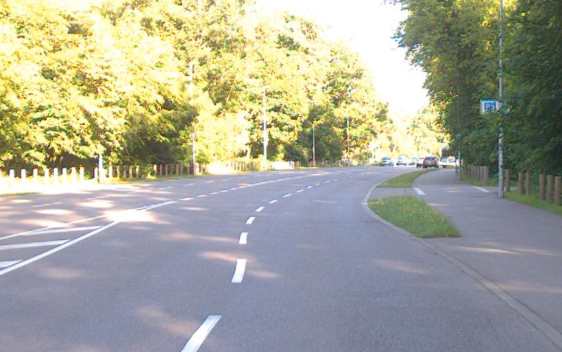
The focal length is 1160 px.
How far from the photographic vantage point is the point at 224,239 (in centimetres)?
2072

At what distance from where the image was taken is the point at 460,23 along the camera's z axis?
58.6m

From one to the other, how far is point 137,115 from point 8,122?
49.3ft

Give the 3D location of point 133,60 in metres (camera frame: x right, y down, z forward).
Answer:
(-9.30, -6.96, 74.17)

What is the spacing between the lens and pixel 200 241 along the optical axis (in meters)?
19.8

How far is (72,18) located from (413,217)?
1612 inches

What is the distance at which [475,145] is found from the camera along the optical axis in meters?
62.8

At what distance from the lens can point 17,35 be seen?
51.2 meters

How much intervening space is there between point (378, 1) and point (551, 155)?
3084 centimetres

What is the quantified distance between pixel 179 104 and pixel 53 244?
2302 inches

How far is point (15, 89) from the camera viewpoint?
51.2m

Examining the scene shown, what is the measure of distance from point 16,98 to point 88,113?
13.0 m

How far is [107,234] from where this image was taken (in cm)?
2149

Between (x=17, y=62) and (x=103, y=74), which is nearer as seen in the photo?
(x=17, y=62)

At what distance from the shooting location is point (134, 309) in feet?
37.8

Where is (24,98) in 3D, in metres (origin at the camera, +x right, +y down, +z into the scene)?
(-11.08, -3.21, 51.29)

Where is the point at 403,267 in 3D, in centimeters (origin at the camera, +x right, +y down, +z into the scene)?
(165, 117, 1548)

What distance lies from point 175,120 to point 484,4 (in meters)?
27.3

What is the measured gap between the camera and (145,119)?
76.0 meters
